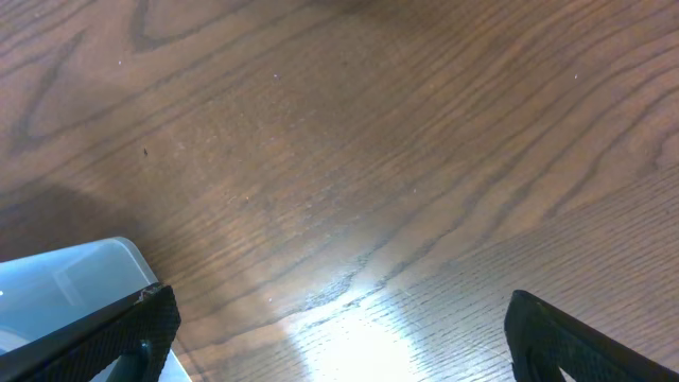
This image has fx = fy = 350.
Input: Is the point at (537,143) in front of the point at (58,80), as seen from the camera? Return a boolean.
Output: true
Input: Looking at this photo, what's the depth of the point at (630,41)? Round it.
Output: 22 centimetres
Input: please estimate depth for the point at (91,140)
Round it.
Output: 27 centimetres
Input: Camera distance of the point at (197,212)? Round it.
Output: 27 centimetres
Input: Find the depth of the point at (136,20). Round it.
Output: 26 centimetres
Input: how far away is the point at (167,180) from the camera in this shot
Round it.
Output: 27 centimetres
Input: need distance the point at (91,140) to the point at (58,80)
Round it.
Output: 5 centimetres
